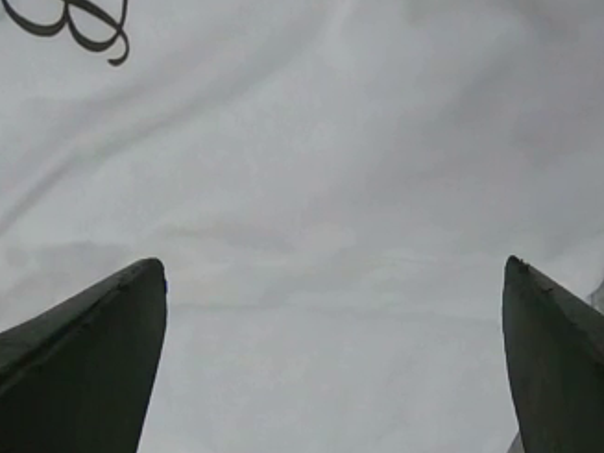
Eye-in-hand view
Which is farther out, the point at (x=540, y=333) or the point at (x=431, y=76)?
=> point at (x=431, y=76)
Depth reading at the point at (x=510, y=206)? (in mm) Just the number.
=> 240
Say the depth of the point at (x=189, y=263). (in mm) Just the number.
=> 287
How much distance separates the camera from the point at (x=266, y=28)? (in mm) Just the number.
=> 225
